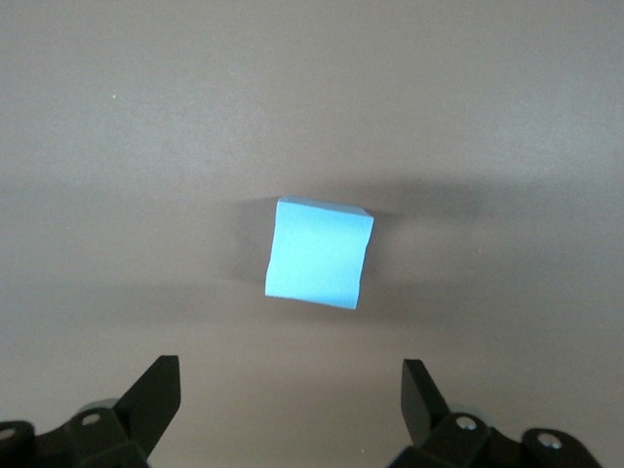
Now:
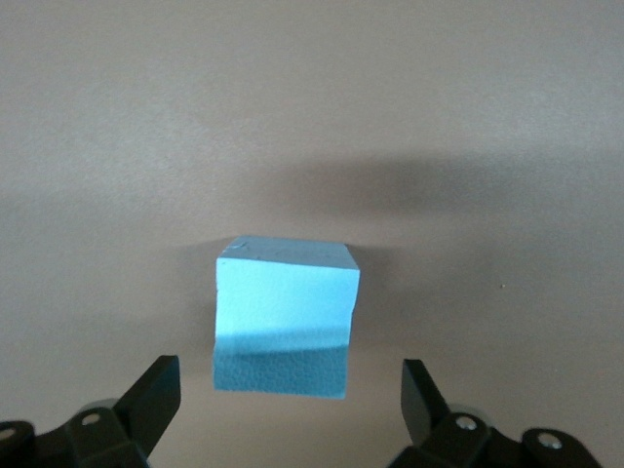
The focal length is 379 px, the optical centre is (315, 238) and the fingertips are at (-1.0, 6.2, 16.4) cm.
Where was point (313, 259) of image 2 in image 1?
[341, 209]
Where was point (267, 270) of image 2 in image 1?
[311, 213]
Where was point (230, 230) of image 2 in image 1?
[278, 191]
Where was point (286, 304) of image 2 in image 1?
[320, 238]
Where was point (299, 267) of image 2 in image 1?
[332, 212]
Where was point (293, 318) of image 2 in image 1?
[325, 249]
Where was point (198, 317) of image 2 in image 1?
[248, 259]
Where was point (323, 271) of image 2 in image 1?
[348, 216]
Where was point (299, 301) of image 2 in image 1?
[330, 237]
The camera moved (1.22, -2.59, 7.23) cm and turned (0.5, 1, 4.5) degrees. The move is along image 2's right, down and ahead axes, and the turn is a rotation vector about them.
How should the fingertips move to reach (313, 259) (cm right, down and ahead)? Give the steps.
Same point in image 1: (341, 209)
Lens distortion: small
With the camera's turn undone = (341, 209) rotated by (-0.5, -1, -4.5) degrees = (332, 211)
Shift in y = 211 - 259 = -48 px
Pixels from centre = 211 - 238 = -27 px
Depth = (focal length · move down - pixels from centre · move ahead) / shift = (379 · (-2.59) - (-27) · 7.23) / (-48) = (-981.61 - (-195.21)) / (-48) = -786.4 / (-48) = 16.4 cm
Right of the camera = (x - centre x) · depth / focal length = (313 - 315) · 16.4 / 379 = -0.1 cm
Down from the camera = (y - centre y) · depth / focal length = (259 - 238) · 16.4 / 379 = 0.9 cm
Offset = (right, down, depth) - fingertips = (-0.1, 0.9, 16.4) - (-1.0, 6.2, 16.4) = (0.9, -5.3, 0.0) cm
Between the fingers? no
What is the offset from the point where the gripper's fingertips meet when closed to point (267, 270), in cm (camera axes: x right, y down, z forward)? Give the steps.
Same point in image 1: (311, 213)
Lens distortion: small
With the camera's turn undone = (311, 213) rotated by (-0.5, -1, -4.5) degrees = (303, 217)
Shift in y = 217 - 270 = -53 px
Pixels from centre = 217 - 238 = -21 px
Depth = (focal length · move down - pixels from centre · move ahead) / shift = (379 · (-2.59) - (-21) · 7.23) / (-53) = (-981.61 - (-151.83)) / (-53) = -829.78 / (-53) = 15.7 cm
Right of the camera = (x - centre x) · depth / focal length = (267 - 315) · 15.7 / 379 = -2.0 cm
Down from the camera = (y - centre y) · depth / focal length = (270 - 238) · 15.7 / 379 = 1.3 cm
Offset = (right, down, depth) - fingertips = (-2.0, 1.3, 15.7) - (-1.0, 6.2, 16.4) = (-1.0, -4.9, -0.7) cm
Between the fingers? no
